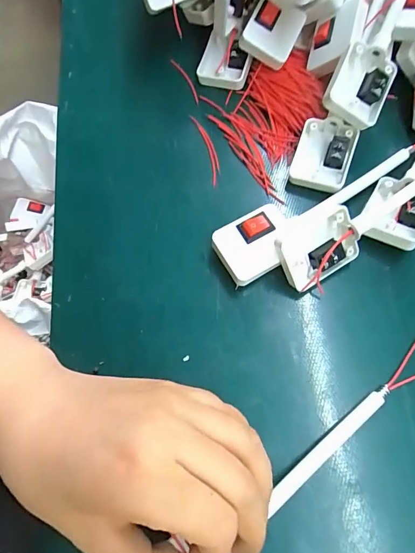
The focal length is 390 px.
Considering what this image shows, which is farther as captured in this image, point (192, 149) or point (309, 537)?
point (192, 149)

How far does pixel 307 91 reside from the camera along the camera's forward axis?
11.29 inches

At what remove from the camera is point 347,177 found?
10.38 inches

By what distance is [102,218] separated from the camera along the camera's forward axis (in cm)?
27.2

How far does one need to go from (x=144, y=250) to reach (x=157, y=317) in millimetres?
48

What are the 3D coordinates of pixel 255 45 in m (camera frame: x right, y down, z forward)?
(0.035, -0.170, 0.287)

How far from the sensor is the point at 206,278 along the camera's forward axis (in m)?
0.25

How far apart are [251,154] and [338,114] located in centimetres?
6.4

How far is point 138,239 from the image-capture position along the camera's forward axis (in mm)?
265

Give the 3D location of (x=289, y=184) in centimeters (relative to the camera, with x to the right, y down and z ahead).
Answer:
(5.9, -6.7, 28.4)

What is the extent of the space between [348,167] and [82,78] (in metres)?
0.23

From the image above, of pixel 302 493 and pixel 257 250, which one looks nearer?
pixel 302 493

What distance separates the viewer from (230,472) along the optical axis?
6.26 inches

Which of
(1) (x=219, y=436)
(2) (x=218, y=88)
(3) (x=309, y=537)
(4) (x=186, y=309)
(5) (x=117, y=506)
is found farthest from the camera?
(2) (x=218, y=88)

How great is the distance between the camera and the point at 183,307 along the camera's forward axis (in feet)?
0.81

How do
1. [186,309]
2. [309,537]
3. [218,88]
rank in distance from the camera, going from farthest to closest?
1. [218,88]
2. [186,309]
3. [309,537]

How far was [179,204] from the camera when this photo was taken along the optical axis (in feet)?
0.89

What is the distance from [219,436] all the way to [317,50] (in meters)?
0.28

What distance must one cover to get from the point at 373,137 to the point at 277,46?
0.10 m

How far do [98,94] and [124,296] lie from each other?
0.598 feet

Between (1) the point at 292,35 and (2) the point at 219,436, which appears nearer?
(2) the point at 219,436

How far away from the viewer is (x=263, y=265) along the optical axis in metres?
0.24

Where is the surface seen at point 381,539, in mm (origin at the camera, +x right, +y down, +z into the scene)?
(88, 133, 198)
